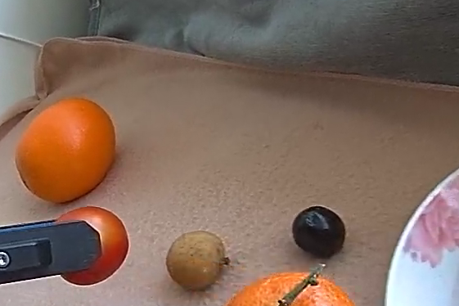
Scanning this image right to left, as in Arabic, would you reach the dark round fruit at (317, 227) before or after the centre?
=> Before
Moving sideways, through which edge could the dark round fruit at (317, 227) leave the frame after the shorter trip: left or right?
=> Right
